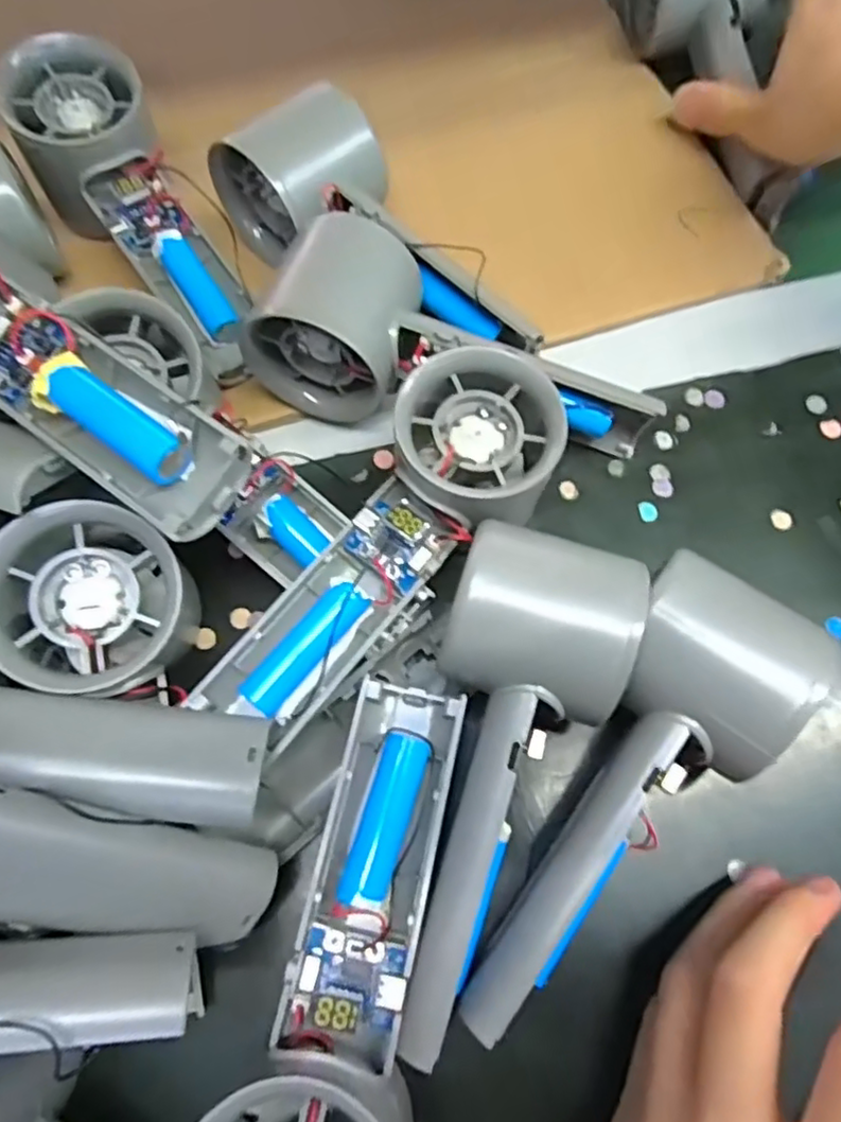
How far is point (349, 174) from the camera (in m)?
0.252
